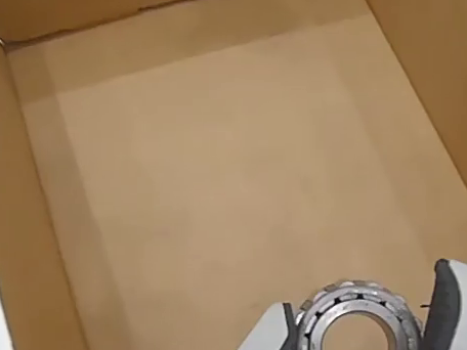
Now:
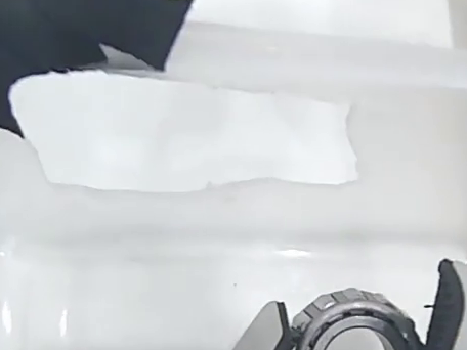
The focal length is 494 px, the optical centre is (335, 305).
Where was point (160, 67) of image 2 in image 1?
out of view
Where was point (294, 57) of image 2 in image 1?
out of view
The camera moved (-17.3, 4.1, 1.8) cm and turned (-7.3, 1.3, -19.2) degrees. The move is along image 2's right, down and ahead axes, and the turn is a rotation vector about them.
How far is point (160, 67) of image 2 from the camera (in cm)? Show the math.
In image 1: out of view, so can't triangulate
Estimated depth ≈ 8.4 cm
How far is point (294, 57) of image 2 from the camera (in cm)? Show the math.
In image 1: out of view, so can't triangulate
Estimated depth ≈ 8.6 cm
